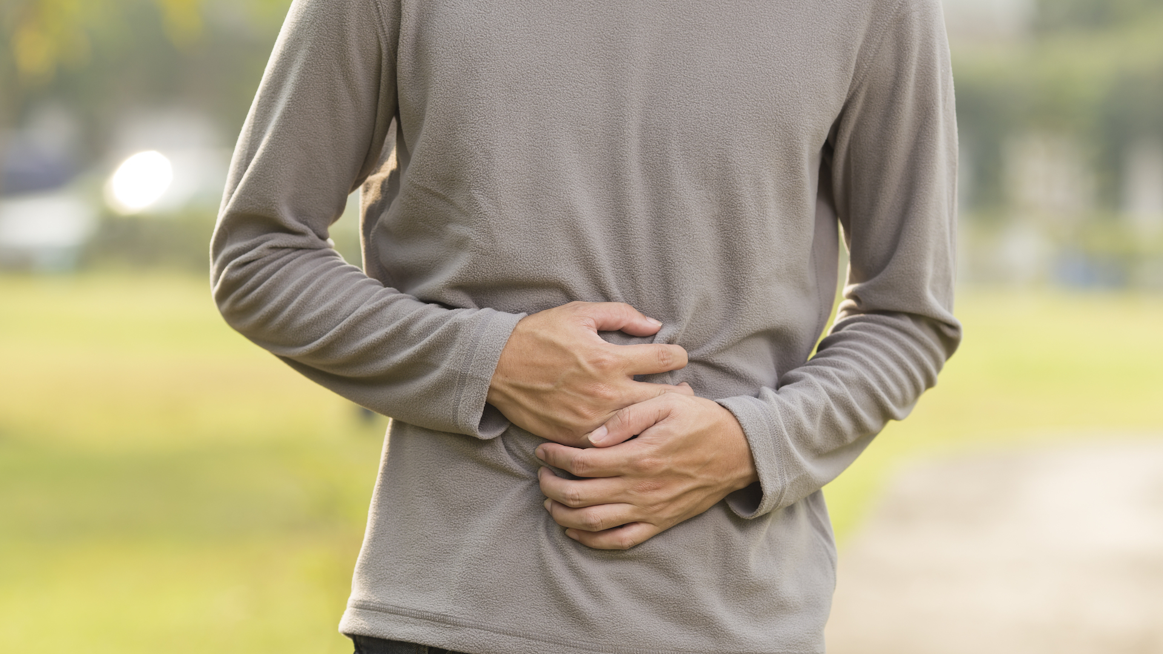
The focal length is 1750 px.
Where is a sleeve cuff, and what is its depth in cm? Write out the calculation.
Pixel: (483, 375)
Edges: (472, 435), (494, 310)
Size in the image = sqrt((494 - 472)**2 + (435 - 310)**2) = 127 px
Real size ~ 9.7 cm
Depth = focal length * real size / size in the image = 1750 * 9.7 / 127 = 133.7 cm
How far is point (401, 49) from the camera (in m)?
1.361
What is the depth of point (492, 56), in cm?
134.6
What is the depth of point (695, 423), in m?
1.331
